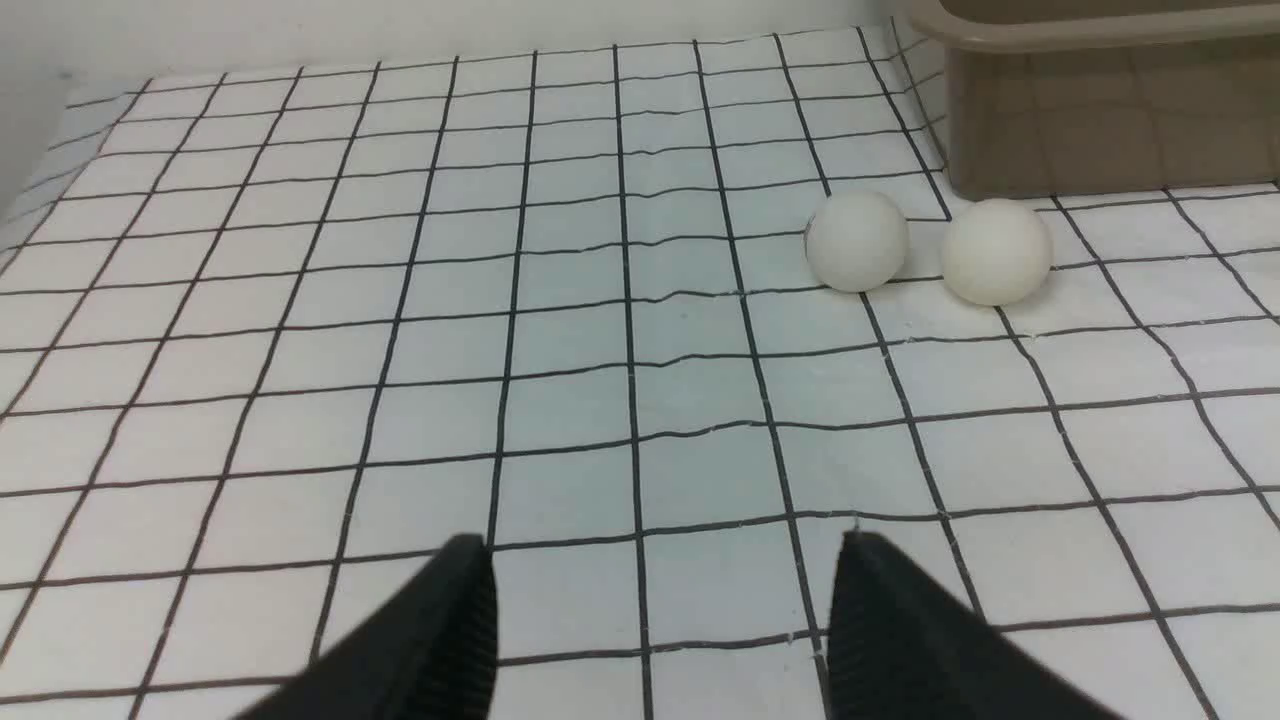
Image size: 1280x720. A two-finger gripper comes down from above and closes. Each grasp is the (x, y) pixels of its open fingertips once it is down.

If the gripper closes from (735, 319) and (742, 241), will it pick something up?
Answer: No

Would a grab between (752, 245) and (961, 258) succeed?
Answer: No

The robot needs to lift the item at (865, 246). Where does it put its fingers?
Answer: [[799, 227], [921, 296]]

